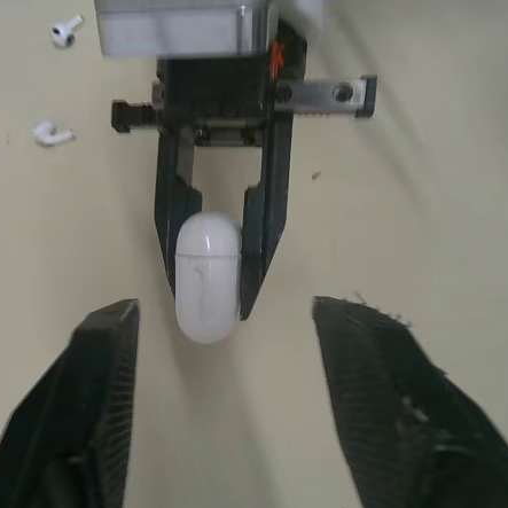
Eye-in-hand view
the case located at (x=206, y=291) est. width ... 2.2 cm
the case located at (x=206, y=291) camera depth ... 15.0 cm
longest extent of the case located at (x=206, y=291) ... 4.5 cm
